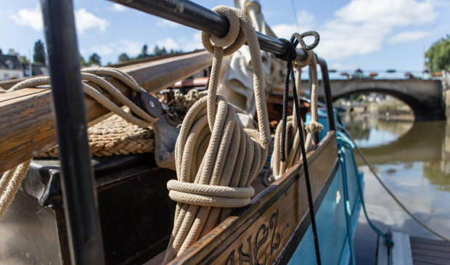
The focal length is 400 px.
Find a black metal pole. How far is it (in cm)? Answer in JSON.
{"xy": [327, 93], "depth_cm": 322.1}
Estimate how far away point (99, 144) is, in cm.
204.4
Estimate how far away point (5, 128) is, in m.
1.63
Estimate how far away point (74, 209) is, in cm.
111.1
